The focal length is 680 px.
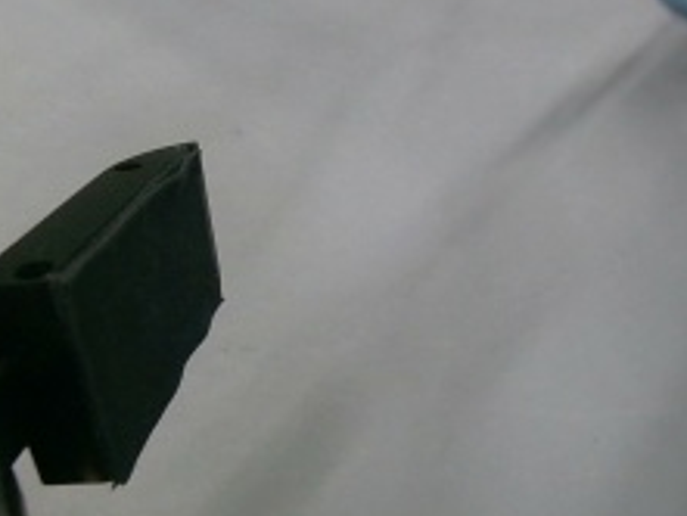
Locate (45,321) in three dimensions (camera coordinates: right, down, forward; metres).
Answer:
(-0.030, 0.006, 0.073)

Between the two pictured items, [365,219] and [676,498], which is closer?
[676,498]

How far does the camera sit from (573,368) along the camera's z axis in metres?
0.157

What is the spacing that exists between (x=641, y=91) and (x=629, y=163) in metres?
0.028

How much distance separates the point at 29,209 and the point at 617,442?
15.0cm

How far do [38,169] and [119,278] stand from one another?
0.361 ft

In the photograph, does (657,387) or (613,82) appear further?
(613,82)

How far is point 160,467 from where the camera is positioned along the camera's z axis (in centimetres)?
14.7

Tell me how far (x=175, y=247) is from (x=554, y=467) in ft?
0.327

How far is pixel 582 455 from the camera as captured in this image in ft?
0.486

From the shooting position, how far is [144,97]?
18.8 centimetres

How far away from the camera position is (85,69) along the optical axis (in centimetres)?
19.1

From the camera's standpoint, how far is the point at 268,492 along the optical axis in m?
0.145

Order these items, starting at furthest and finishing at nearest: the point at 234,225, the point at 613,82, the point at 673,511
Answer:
the point at 613,82, the point at 234,225, the point at 673,511

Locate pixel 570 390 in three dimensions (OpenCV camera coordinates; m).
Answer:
(0.054, 0.031, 0.155)

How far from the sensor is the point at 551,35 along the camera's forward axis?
202 millimetres

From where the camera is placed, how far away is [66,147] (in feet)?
0.593

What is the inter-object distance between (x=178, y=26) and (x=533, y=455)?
0.151m

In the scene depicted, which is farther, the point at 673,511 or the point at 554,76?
the point at 554,76

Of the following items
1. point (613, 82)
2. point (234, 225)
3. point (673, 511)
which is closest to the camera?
point (673, 511)

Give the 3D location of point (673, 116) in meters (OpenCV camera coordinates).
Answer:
(0.099, -0.042, 0.190)

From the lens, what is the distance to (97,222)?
8.3 centimetres
